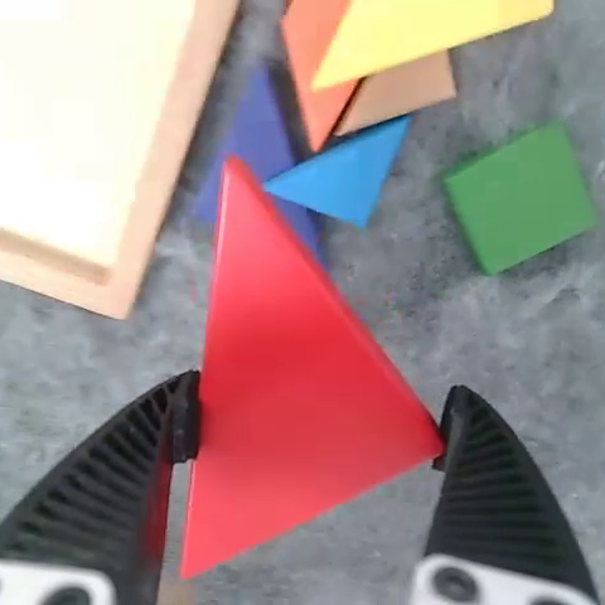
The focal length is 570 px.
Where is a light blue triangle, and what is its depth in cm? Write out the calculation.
Position in the image: (345, 177)
Edges: (334, 143), (372, 212)
Size in pixels = sqrt((372 - 334)^2 + (212 - 143)^2) = 79 px
True size ≈ 2.2 cm
Depth = focal length * true size / size in pixels = 570 * 2.2 / 79 = 15.9 cm
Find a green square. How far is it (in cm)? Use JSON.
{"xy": [518, 194], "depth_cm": 16.8}
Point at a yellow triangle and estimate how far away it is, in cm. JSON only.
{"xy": [421, 24], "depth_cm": 14.1}
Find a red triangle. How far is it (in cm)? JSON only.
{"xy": [294, 391], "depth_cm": 11.2}
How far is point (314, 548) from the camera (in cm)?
22.2
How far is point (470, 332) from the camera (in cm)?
19.1
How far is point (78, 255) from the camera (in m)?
0.178
